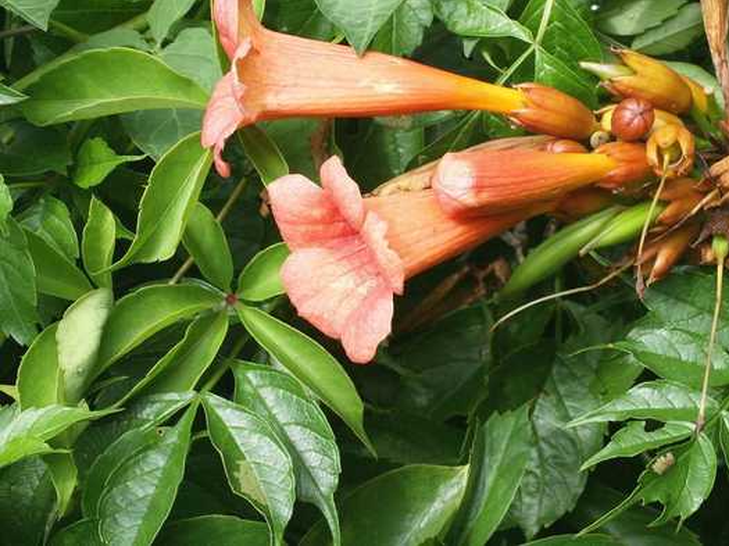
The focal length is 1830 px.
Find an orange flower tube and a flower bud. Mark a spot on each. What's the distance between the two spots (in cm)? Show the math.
Orange flower tube: at (350, 82), depth ≈ 36.4 cm
Flower bud: at (644, 81), depth ≈ 37.2 cm
Offset across the image ≈ 5.9 cm
Depth offset = 37.2 − 36.4 = 0.8 cm
Distance = √(offset across the image² + depth offset²) = √(5.9² + 0.8²) = 6.0 cm
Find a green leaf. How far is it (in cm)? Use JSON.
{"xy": [106, 86], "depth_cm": 37.8}
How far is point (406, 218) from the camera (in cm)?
36.2
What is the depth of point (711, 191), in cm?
37.6
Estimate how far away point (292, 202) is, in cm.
35.5
